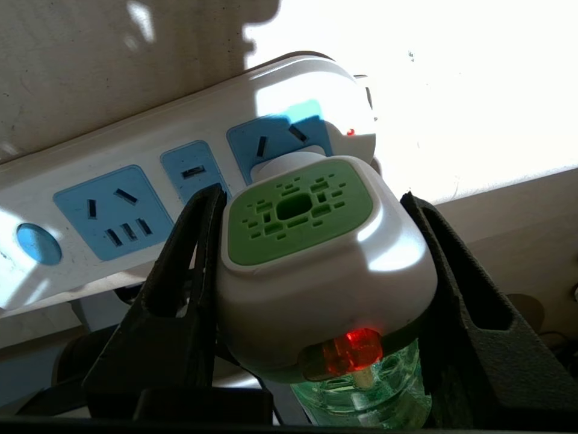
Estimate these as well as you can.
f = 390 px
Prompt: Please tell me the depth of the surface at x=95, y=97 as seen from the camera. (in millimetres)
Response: 146mm, roughly.

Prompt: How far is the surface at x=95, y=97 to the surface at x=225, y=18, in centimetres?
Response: The distance is about 5.7cm.

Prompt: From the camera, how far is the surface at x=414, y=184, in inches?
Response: Depth: 7.5in.

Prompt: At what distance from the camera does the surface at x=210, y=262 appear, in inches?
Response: Approximately 3.7in.

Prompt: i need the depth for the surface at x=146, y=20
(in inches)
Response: It's roughly 5.2in from the lens.

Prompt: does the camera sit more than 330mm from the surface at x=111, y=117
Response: nope

